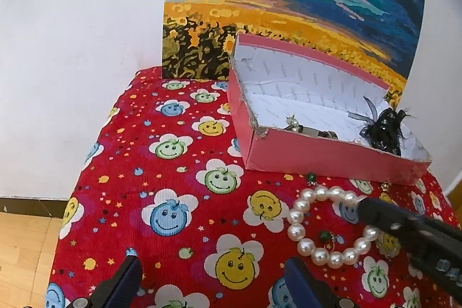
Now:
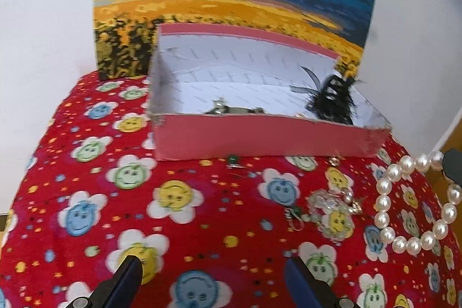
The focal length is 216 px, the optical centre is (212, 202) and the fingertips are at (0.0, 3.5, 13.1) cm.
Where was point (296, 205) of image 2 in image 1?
[360, 224]
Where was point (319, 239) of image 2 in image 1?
[377, 255]
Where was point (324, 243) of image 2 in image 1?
[380, 258]
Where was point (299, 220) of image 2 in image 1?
[362, 237]
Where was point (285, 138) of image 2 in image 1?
[353, 163]
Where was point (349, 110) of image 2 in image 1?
[399, 141]
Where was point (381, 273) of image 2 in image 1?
[418, 288]
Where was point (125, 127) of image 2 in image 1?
[205, 130]
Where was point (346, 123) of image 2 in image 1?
[397, 154]
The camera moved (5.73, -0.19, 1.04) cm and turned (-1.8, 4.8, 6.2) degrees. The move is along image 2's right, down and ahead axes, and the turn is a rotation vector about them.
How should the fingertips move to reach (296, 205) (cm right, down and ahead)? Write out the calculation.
Same point in image 1: (360, 224)
Lens distortion: too large to triangulate
Estimated depth ≈ 17.1 cm
Right of the camera ≈ 7.0 cm
Down from the camera ≈ 0.3 cm
Offset = (right, down, depth) − fingertips = (7.0, 0.3, 17.1) − (0.0, 3.5, 13.1) = (7.0, -3.2, 4.0) cm
Is that point where the fingertips would close? no
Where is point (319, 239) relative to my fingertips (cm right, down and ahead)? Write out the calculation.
Same point in image 1: (377, 255)
Lens distortion: too large to triangulate
Estimated depth ≈ 15.5 cm
Right of the camera ≈ 8.5 cm
Down from the camera ≈ 2.9 cm
Offset = (right, down, depth) − fingertips = (8.5, 2.9, 15.5) − (0.0, 3.5, 13.1) = (8.5, -0.6, 2.4) cm
Is that point where the fingertips would close? no
